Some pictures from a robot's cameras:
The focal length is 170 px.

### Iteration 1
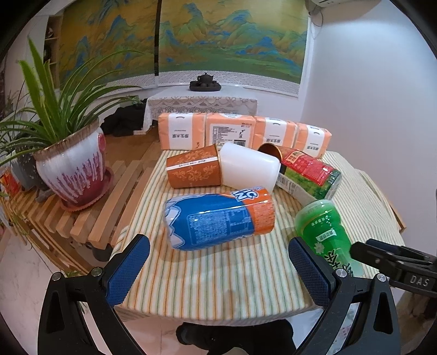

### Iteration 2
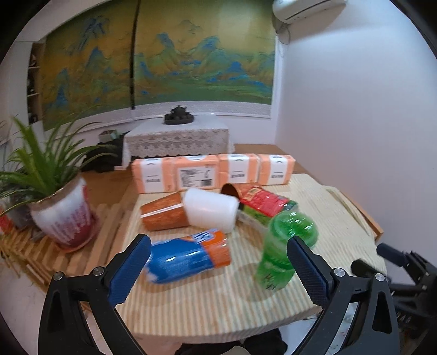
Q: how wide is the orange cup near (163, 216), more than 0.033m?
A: yes
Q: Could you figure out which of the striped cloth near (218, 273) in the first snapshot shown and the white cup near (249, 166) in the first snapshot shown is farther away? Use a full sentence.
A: Ranking the striped cloth near (218, 273) in the first snapshot shown and the white cup near (249, 166) in the first snapshot shown by depth, the farther comes out as the white cup.
